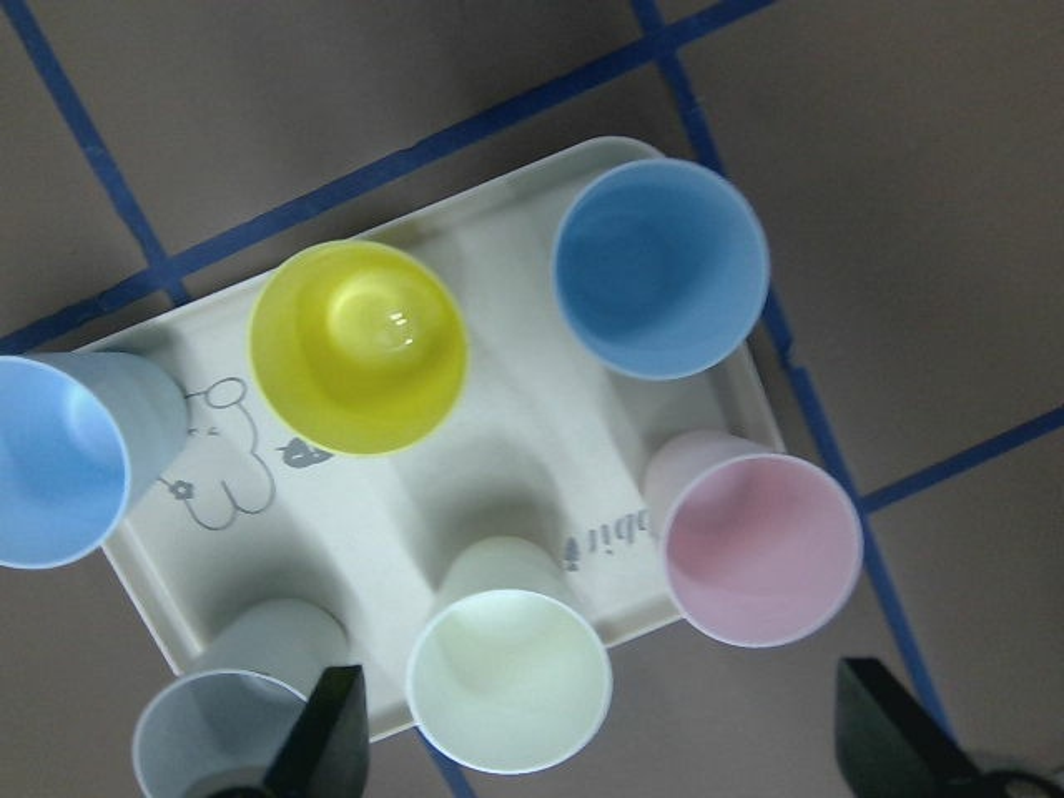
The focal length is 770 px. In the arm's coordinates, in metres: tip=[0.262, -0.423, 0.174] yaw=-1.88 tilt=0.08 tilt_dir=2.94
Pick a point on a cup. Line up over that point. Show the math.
Cup: at (57, 472)
Where the gripper would land: (562, 460)
Error right in the picture ≈ -0.194 m
Error up in the picture ≈ 0.006 m
Picture right, in the arm's axes = (cos(yaw), sin(yaw)) = (cos(-1.88), sin(-1.88)) = (-0.304, -0.953)
Picture up, in the arm's axes = (-sin(yaw), cos(yaw)) = (0.953, -0.304)
Move = error right × picture right + error up × picture up = -0.194 × (-0.304, -0.953) + 0.006 × (0.953, -0.304) = (0.065, 0.183) m
New position = tip + move = (0.262, -0.423) + (0.065, 0.183) = (0.327, -0.240) m
Distance to move = √(0.065² + 0.183²) = 0.194 m
Lined up already (within 0.02 m)? 0.194 ≥ 0.02, so no
